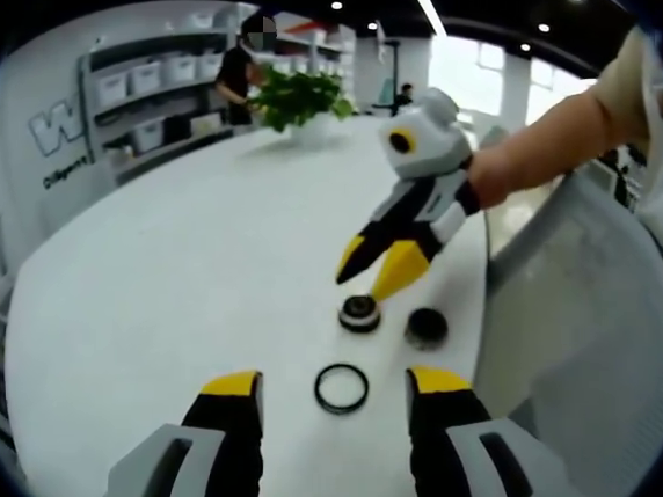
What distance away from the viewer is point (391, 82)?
1.615 metres

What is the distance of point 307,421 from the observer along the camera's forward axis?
15.8 centimetres

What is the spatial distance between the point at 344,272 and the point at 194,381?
17.4 cm

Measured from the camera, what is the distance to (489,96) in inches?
126.46

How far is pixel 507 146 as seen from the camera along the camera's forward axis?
0.667 ft

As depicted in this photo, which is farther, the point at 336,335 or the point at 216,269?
the point at 216,269

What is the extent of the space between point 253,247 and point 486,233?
383mm

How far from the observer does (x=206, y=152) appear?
0.921m

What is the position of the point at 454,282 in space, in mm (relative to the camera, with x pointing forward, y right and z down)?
(278, 153, 41)

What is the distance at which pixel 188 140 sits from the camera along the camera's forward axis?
172.2 cm

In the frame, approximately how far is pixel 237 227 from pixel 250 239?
0.166 ft

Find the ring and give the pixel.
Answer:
[341,387]

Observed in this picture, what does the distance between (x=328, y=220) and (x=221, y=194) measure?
0.281 meters

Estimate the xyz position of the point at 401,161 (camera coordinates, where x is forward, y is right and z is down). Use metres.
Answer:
(0.220, 0.067, -0.083)

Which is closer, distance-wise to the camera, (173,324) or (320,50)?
(173,324)

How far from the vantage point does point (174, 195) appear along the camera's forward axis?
54.3 centimetres

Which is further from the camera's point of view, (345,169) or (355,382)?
(345,169)

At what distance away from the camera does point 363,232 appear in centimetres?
22.7
